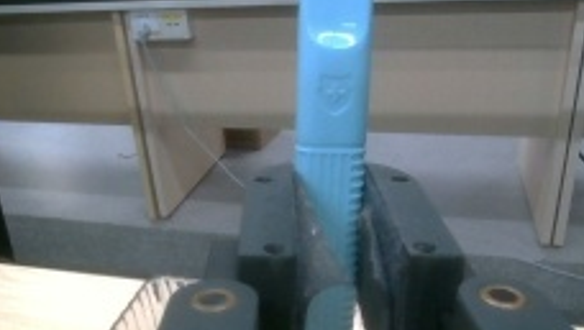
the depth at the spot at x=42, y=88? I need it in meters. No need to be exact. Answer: 1.71 m
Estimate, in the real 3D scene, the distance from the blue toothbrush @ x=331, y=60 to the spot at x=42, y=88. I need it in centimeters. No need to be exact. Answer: 181 cm
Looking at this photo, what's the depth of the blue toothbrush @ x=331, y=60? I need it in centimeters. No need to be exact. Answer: 9 cm
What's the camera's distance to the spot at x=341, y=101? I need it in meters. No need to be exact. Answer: 0.09 m
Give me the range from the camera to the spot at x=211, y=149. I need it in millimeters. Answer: 2068 mm
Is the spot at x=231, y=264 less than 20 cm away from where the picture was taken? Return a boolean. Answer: true
